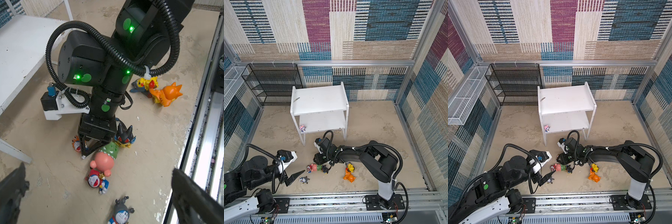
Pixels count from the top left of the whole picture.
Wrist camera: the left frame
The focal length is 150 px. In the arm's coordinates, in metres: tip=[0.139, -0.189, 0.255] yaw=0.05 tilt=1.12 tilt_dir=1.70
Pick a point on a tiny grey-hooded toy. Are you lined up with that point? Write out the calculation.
Tiny grey-hooded toy: at (121, 213)
Going straight down, the gripper lands at: (119, 200)
Gap right in the picture ≈ 0.002 m
Gap up in the picture ≈ -0.019 m
Picture right, in the arm's axes = (cos(yaw), sin(yaw)) = (cos(0.05), sin(0.05)) = (0.999, 0.050)
Picture up, in the arm's axes = (-sin(yaw), cos(yaw)) = (-0.050, 0.999)
Move = gap right · picture right + gap up · picture up = 0.002 · (0.999, 0.050) + (-0.019) · (-0.050, 0.999) = (0.003, -0.019) m
New position = tip + move = (0.139, -0.189) + (0.003, -0.019) = (0.142, -0.208) m
Distance to move = √(0.003² + (-0.019)²) = 0.019 m
Lined up (within 0.02 m)? 0.019 < 0.02, so yes
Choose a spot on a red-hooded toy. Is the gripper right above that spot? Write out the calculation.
Red-hooded toy: at (94, 181)
Going straight down, the gripper lands at: (119, 200)
Gap right in the picture ≈ -0.045 m
Gap up in the picture ≈ 0.029 m
Picture right, in the arm's axes = (cos(yaw), sin(yaw)) = (cos(0.05), sin(0.05)) = (0.999, 0.050)
Picture up, in the arm's axes = (-sin(yaw), cos(yaw)) = (-0.050, 0.999)
Move = gap right · picture right + gap up · picture up = -0.045 · (0.999, 0.050) + 0.029 · (-0.050, 0.999) = (-0.046, 0.027) m
New position = tip + move = (0.139, -0.189) + (-0.046, 0.027) = (0.093, -0.162) m
Distance to move = √((-0.046)² + 0.027²) = 0.053 m
Lined up (within 0.02 m)? 0.053 ≥ 0.02, so no
